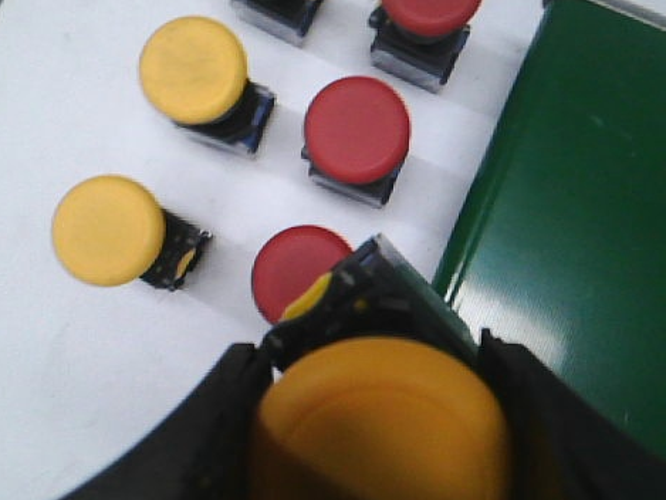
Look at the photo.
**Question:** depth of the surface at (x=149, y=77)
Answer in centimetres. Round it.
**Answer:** 25 cm

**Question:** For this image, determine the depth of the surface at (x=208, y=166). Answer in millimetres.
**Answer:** 322 mm

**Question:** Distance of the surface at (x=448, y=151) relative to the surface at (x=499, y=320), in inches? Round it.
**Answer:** 4 in

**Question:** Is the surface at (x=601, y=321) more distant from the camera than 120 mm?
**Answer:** yes

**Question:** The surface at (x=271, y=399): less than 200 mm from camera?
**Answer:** yes

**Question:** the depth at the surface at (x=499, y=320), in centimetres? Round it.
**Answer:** 24 cm

